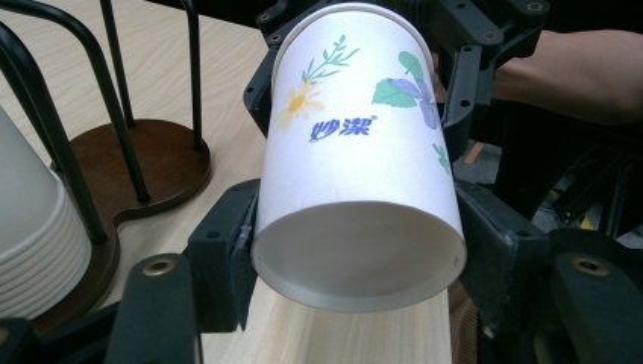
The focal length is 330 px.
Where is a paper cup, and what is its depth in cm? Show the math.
Position in the image: (358, 247)
Opposite edges: (262, 174), (443, 143)
Size in pixels = sqrt((443 - 262)**2 + (174 - 143)**2) = 184 px
Physical size ~ 4.3 cm
Depth = focal length * physical size / size in pixels = 330 * 4.3 / 184 = 7.7 cm
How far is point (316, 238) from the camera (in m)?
0.069
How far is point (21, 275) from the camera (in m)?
0.142
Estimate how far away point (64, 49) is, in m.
0.373
